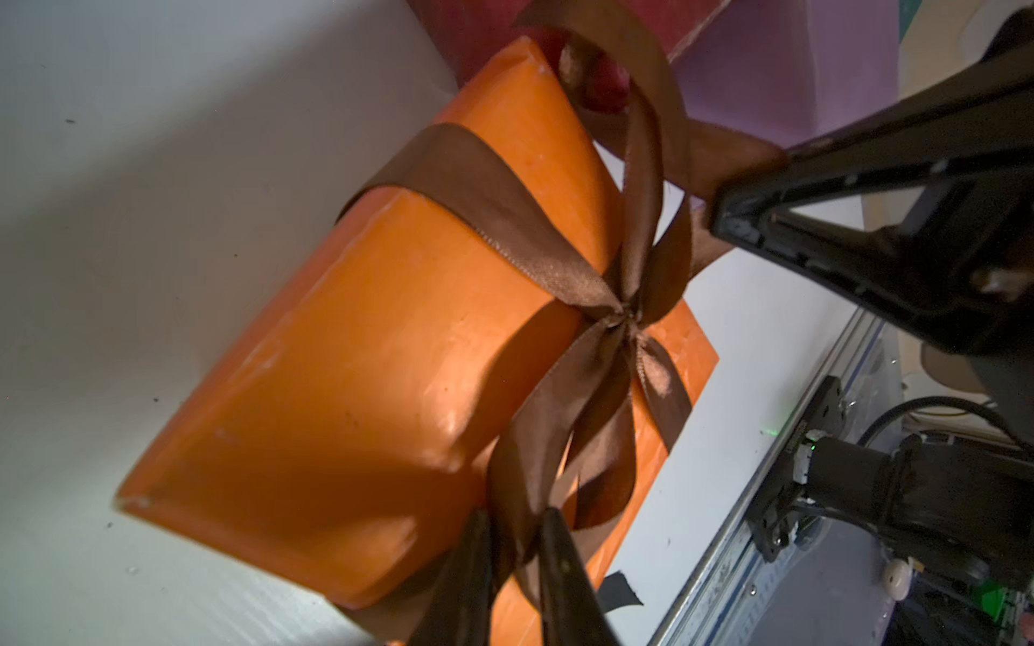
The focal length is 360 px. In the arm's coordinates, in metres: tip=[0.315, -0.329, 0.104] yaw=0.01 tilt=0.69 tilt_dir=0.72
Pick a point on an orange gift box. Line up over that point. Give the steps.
Orange gift box: at (314, 465)
Spot straight below the gripper: (417, 431)
Offset right in the picture ≈ -0.046 m
Offset up in the picture ≈ 0.023 m, after correcting for the viewing angle (in raw pixels, the point is below the landing spot)
Picture right, in the arm's axes = (cos(yaw), sin(yaw)) = (cos(0.01), sin(0.01)) = (1.000, 0.010)
Picture up, in the arm's axes = (-sin(yaw), cos(yaw)) = (-0.010, 1.000)
Move = offset right · picture right + offset up · picture up = -0.046 · (1.000, 0.010) + 0.023 · (-0.010, 1.000) = (-0.046, 0.023) m
Goal = tip + move = (0.315, -0.329) + (-0.046, 0.023) = (0.269, -0.306) m
Length of the move = √((-0.046)² + 0.023²) = 0.051 m
Lined up before the move (within 0.02 m)? 0.051 ≥ 0.02, so no
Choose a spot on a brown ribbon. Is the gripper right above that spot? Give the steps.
Brown ribbon: at (572, 420)
Spot straight below the gripper: (417, 431)
Offset right in the picture ≈ 0.013 m
Offset up in the picture ≈ 0.027 m
Picture right, in the arm's axes = (cos(yaw), sin(yaw)) = (cos(0.01), sin(0.01)) = (1.000, 0.010)
Picture up, in the arm's axes = (-sin(yaw), cos(yaw)) = (-0.010, 1.000)
Move = offset right · picture right + offset up · picture up = 0.013 · (1.000, 0.010) + 0.027 · (-0.010, 1.000) = (0.013, 0.027) m
Goal = tip + move = (0.315, -0.329) + (0.013, 0.027) = (0.328, -0.302) m
Length of the move = √(0.013² + 0.027²) = 0.030 m
Lined up (within 0.02 m)? 0.030 ≥ 0.02, so no
